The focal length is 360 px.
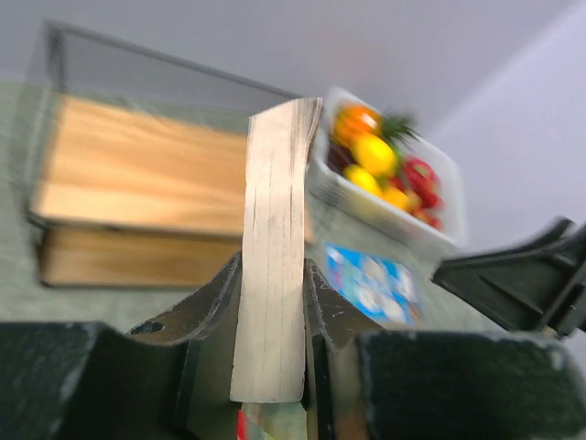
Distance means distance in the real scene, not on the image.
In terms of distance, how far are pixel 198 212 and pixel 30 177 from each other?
284mm

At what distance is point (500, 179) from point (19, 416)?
930mm

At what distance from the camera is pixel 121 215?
350mm

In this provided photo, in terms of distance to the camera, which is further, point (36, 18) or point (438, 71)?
point (438, 71)

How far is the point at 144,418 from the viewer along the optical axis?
50mm

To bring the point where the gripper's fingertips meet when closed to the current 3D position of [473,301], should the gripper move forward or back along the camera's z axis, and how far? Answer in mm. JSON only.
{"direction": "forward", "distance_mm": 126}

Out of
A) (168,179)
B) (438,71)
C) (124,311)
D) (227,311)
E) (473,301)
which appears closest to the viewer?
(227,311)

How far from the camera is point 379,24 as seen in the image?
0.64 m

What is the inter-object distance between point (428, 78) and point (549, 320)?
670 millimetres

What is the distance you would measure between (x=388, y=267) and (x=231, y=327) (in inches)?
24.78

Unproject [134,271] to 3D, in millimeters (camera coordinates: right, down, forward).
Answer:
(-213, 67, 483)

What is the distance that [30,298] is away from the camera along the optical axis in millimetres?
424

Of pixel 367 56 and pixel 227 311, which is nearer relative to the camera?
pixel 227 311

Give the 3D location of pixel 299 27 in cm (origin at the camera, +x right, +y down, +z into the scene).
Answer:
(1.4, -33.5, 61.0)

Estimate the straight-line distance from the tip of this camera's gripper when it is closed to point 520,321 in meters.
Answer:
0.21

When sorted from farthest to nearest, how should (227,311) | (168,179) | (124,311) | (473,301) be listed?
(124,311), (168,179), (473,301), (227,311)

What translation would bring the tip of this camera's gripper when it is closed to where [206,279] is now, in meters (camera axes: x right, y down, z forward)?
(-0.119, 0.065, 0.375)

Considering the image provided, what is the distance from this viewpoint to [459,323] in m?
0.74

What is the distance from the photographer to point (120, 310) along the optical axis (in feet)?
1.52

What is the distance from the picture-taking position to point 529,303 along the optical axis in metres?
0.26

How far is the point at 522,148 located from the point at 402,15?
1.283 ft

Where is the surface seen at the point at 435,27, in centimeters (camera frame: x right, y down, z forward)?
(27.2, -36.8, 67.2)

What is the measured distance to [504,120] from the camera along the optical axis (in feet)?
2.62

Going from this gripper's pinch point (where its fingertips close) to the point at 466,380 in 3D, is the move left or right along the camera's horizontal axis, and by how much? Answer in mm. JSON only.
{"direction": "right", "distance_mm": 21}

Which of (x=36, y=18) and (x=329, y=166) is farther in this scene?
(x=329, y=166)

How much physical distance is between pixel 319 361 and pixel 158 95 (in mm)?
698

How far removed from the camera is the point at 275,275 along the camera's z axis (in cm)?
12.9
